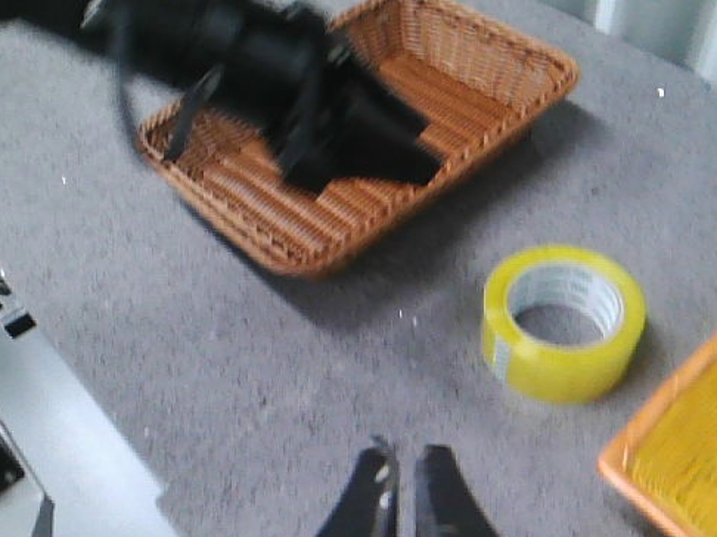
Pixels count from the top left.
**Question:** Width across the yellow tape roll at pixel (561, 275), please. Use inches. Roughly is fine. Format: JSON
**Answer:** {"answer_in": 4}

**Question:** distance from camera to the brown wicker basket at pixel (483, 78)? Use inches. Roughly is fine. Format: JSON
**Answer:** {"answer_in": 28}

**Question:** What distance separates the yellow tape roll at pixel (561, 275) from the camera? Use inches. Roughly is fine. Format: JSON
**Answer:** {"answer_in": 21}

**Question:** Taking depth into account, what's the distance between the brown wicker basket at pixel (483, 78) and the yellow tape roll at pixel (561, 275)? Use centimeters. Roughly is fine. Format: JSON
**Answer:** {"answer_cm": 26}

